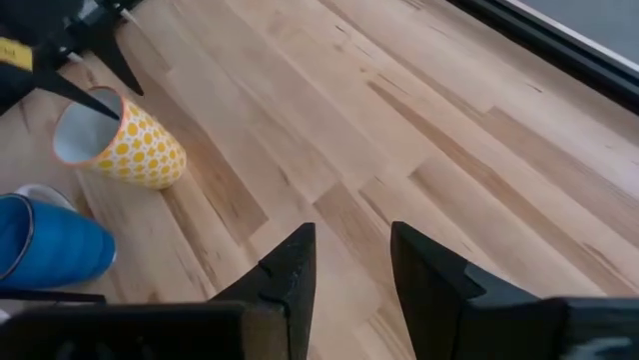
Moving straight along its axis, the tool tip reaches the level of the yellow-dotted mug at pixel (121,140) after 19.5 cm.
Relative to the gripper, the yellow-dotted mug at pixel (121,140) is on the left.
